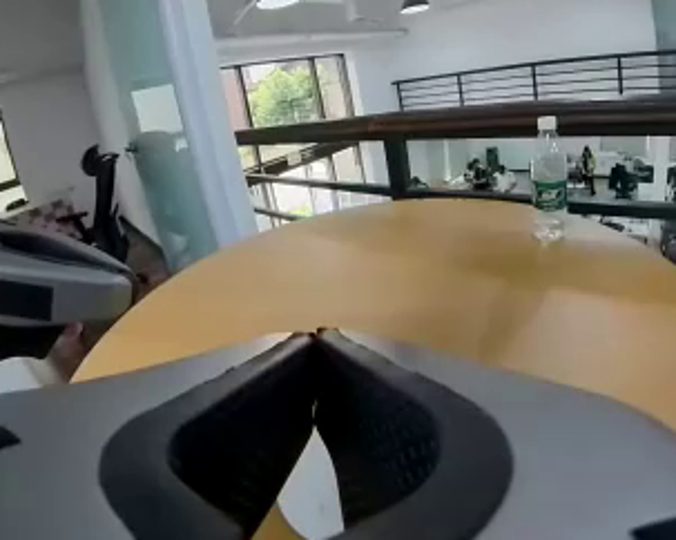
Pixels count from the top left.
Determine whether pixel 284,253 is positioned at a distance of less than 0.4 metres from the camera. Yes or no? no
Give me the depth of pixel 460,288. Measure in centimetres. about 54.8 centimetres
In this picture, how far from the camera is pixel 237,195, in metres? about 1.402 metres
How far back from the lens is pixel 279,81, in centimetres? about 495.8 centimetres
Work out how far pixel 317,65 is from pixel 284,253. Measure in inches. about 231.3 inches
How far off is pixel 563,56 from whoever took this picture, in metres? about 4.466 metres
